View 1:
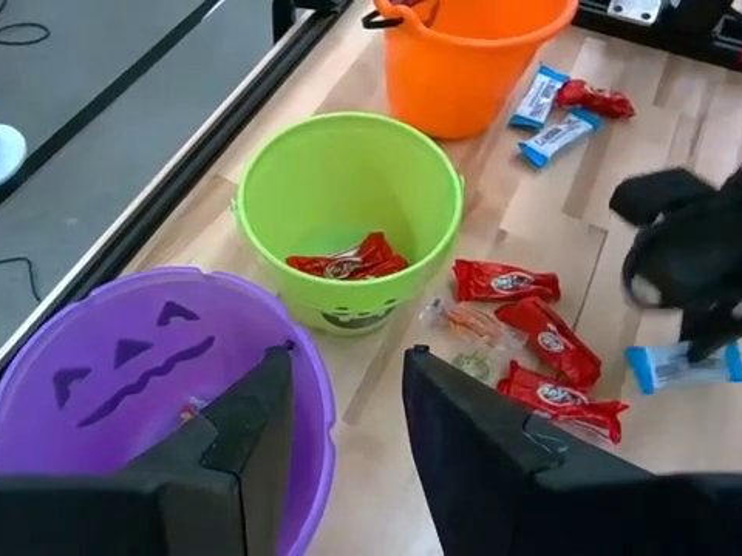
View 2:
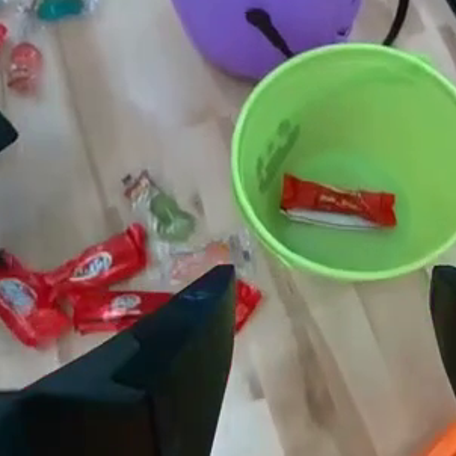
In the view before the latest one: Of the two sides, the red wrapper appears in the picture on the right.
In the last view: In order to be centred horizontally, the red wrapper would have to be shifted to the left.
